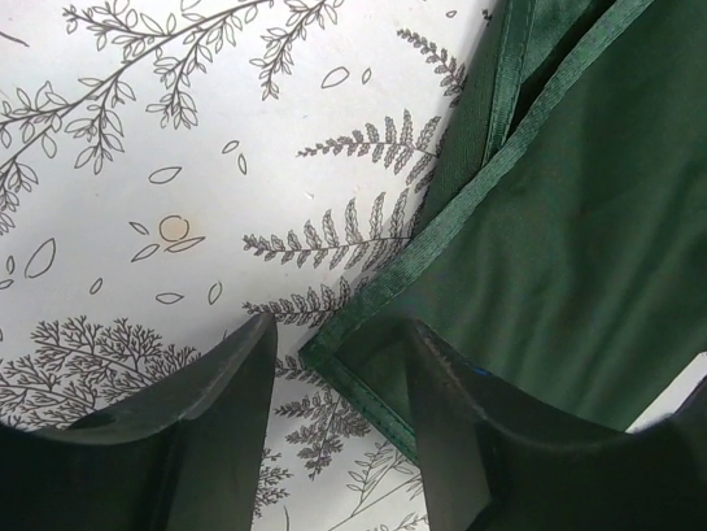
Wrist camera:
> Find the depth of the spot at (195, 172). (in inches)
5.1 in
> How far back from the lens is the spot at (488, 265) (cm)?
16.1 cm
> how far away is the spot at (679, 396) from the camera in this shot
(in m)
0.253 m
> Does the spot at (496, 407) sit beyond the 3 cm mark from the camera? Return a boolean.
true
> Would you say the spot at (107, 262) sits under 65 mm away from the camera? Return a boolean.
false
